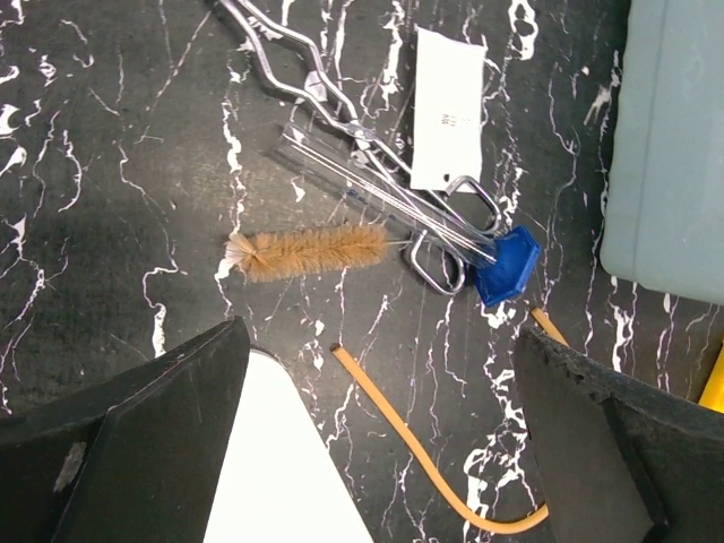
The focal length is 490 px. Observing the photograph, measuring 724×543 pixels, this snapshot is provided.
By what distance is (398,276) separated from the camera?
32.0 cm

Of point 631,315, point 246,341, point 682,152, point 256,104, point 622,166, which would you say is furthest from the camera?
point 631,315

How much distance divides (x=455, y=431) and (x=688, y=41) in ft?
1.000

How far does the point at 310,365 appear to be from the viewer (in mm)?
305

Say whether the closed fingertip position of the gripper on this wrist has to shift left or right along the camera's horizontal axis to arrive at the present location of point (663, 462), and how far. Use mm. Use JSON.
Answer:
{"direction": "right", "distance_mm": 38}

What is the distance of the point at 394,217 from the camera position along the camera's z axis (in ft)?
1.033

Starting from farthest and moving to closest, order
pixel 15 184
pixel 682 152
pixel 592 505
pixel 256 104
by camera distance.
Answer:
pixel 682 152 → pixel 256 104 → pixel 15 184 → pixel 592 505

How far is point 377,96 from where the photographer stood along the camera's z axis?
302 mm

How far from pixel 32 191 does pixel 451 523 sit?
341 millimetres

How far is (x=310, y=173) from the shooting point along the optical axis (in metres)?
0.292

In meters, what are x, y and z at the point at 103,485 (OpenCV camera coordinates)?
(-0.040, 0.033, 0.076)

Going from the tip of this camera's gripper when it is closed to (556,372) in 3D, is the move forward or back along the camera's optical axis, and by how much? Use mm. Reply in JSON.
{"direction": "back", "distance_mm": 39}

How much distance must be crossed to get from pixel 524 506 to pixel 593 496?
33.7cm

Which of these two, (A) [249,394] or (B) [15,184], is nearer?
(B) [15,184]

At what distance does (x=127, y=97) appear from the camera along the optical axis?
25.5 cm

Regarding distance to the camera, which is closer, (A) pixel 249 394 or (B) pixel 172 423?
(B) pixel 172 423

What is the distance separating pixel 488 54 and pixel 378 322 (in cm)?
19.5

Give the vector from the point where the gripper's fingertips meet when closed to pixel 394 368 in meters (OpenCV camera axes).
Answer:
(0.017, 0.045, 0.177)

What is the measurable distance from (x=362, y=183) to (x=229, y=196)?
8.0 cm

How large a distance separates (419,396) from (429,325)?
5.0 centimetres

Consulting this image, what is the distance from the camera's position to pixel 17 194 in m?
0.243

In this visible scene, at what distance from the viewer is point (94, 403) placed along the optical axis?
8.8 cm

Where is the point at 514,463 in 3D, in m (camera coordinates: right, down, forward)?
(0.119, 0.149, 0.373)

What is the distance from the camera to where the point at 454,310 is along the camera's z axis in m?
0.339

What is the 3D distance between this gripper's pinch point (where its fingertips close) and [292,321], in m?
0.157

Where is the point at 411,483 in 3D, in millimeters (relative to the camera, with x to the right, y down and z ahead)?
(35, 149, 341)

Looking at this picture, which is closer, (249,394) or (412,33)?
(249,394)
